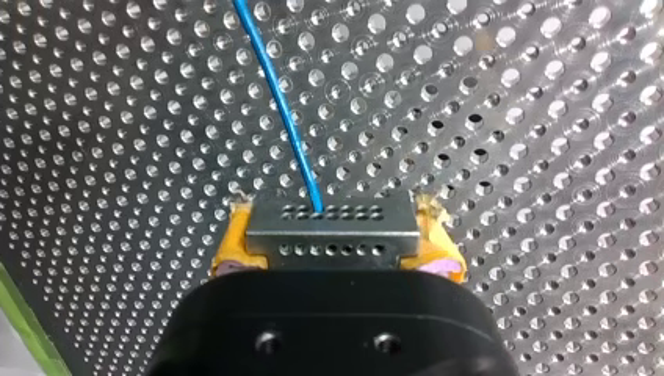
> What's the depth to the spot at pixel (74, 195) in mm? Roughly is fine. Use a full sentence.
The spot at pixel (74, 195) is at a depth of 369 mm.
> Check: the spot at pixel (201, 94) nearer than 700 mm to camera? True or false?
True.
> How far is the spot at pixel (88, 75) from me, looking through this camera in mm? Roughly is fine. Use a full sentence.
The camera sees the spot at pixel (88, 75) at a depth of 309 mm.
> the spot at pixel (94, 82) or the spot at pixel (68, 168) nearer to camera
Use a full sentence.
Between the spot at pixel (94, 82) and the spot at pixel (68, 168), the one closer to the camera is the spot at pixel (94, 82).
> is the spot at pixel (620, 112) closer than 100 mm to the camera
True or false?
False.
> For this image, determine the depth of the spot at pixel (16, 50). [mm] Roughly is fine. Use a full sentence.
The distance between the lens and the spot at pixel (16, 50) is 317 mm.
